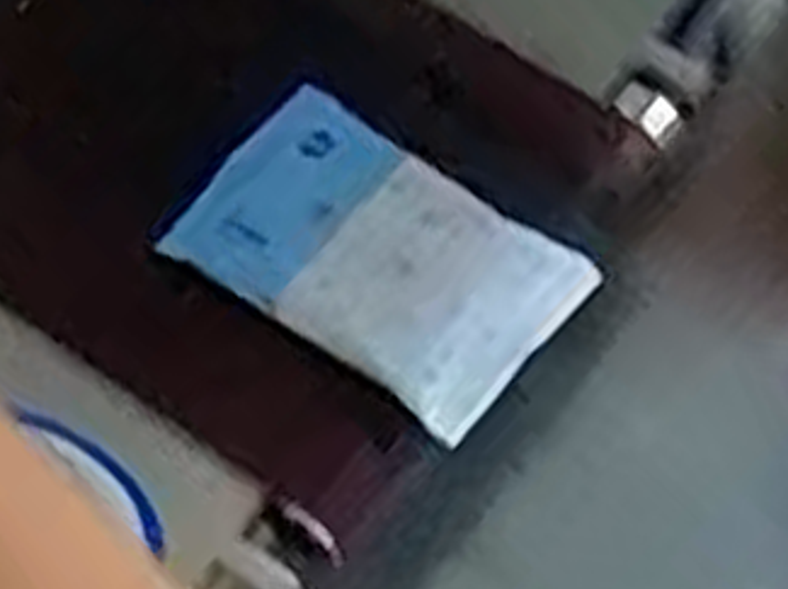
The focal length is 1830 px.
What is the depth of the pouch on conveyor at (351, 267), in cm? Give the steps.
Opposite edges: (225, 159), (527, 364)
Actual size ≈ 13.0 cm
Size in the image = √((527 − 225)² + (364 − 159)²) = 365 px
Distance from the camera = focal length × actual size / size in the image = 1830 × 13.0 / 365 = 65.2 cm
